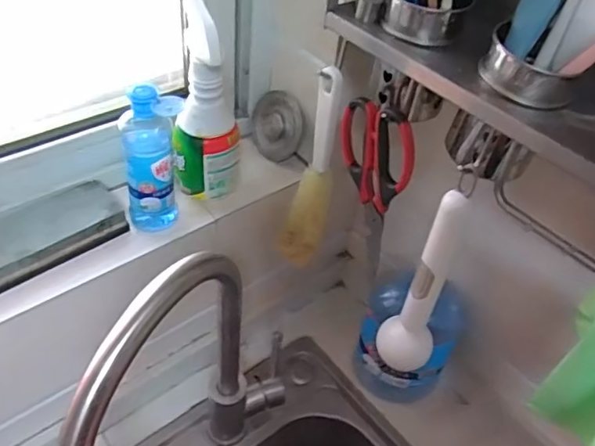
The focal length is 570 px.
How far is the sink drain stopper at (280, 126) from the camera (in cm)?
71.2
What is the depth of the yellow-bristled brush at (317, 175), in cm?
63.7
